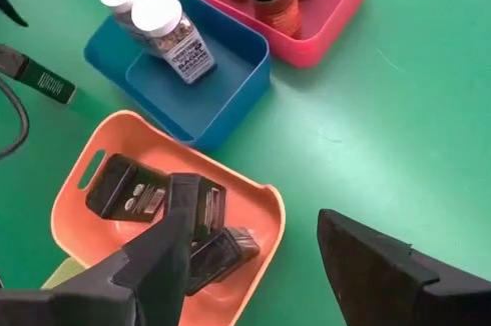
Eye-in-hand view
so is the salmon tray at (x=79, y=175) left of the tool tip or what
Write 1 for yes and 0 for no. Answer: 1
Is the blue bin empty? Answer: No, it holds bottles.
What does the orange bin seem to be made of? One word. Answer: Plastic
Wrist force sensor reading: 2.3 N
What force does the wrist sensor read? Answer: 2.3 N
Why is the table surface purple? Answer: The table surface is actually green, not purple.
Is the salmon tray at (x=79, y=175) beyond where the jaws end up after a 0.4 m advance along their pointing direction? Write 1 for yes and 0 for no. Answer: 0
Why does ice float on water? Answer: Ice floats because it is less dense than liquid water.
